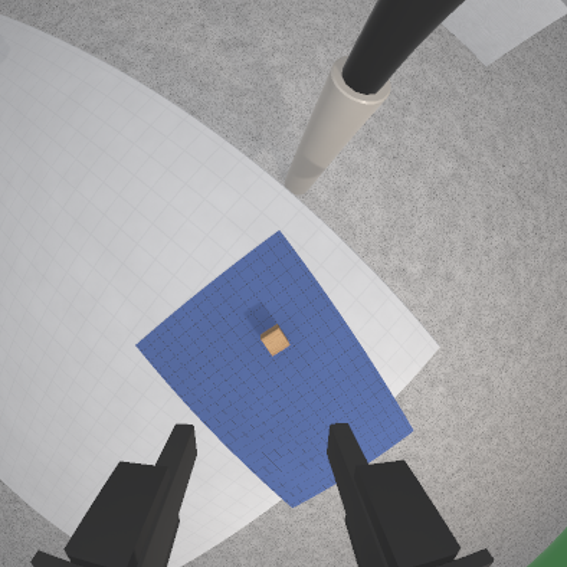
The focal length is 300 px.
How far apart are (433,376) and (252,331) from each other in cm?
106.8

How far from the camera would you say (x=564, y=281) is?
1.200 m

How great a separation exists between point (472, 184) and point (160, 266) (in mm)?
1278

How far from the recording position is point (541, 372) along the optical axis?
1.232m

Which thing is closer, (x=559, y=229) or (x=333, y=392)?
(x=333, y=392)

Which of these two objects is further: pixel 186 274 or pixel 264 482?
pixel 264 482

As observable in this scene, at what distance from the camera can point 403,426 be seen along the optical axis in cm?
43.4

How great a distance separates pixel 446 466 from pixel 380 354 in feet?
4.434

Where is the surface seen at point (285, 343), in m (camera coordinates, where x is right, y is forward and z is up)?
(0.003, 0.375, -0.074)

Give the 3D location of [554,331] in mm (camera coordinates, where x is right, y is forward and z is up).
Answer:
(1528, 1219, -198)

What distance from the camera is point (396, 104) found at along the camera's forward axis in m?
1.039

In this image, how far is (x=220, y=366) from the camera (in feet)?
1.302

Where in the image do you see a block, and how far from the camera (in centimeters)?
(274, 340), 37.3 centimeters

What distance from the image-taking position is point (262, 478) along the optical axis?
419 mm

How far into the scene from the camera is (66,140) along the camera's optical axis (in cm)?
34.6

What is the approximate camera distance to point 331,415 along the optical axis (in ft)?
1.374

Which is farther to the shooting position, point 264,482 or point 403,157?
point 403,157

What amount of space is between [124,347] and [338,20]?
147.1 cm
